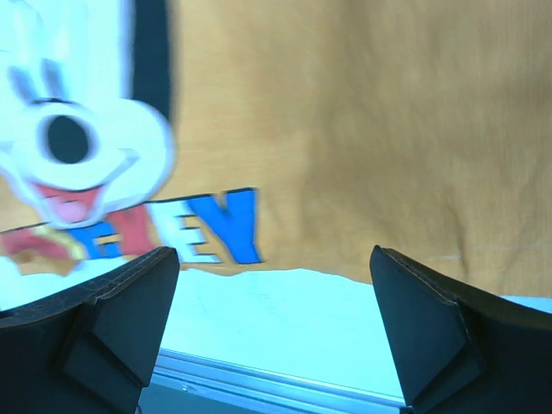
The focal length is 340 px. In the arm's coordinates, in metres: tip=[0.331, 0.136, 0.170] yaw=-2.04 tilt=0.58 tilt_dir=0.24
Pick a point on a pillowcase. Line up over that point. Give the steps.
Pillowcase: at (363, 129)
Going straight down, the gripper lands at: (346, 152)
Error right in the image ≈ 0.012 m
Error up in the image ≈ 0.020 m
Image right, in the arm's axes = (cos(yaw), sin(yaw)) = (cos(-2.04), sin(-2.04)) = (-0.452, -0.892)
Image up, in the arm's axes = (-sin(yaw), cos(yaw)) = (0.892, -0.452)
Move = error right × image right + error up × image up = 0.012 × (-0.452, -0.892) + 0.020 × (0.892, -0.452) = (0.012, -0.020) m
Goal = tip + move = (0.331, 0.136) + (0.012, -0.020) = (0.343, 0.116) m
Distance to move = √(0.012² + (-0.020)²) = 0.023 m
Lined up before moving (within 0.02 m)? 0.023 ≥ 0.02, so no
